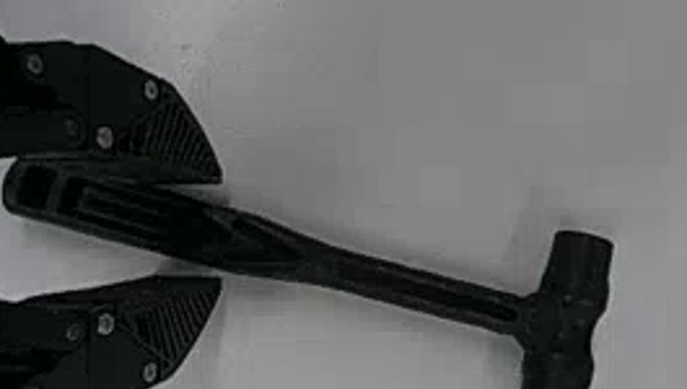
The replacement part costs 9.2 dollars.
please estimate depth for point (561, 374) Approx. 18.6cm
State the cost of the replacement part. 9.2 dollars
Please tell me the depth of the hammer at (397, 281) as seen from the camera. Approx. 19.1cm
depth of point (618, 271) Approx. 21.4cm
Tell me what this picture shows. A black hammer lies on a plain grey surface, with its handle between the two dark jaws of a gripper.
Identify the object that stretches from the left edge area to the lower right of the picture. It is a black hammer.
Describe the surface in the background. A plain, light grey surface.
